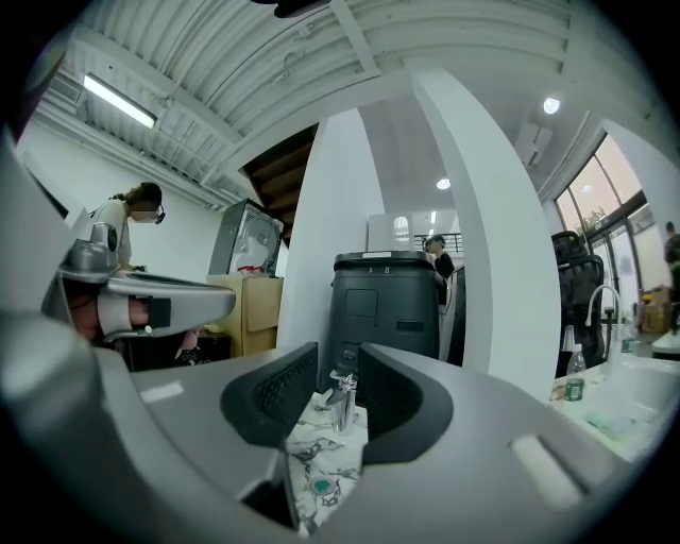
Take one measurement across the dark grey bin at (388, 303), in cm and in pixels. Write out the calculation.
Physical span ~ 52.6 cm
Edges: (328, 319), (438, 315)
Span in the image = sqrt((438 - 328)**2 + (319 - 315)**2) = 110 px
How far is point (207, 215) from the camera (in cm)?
245.4
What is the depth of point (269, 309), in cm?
77.7
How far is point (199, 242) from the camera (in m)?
2.35
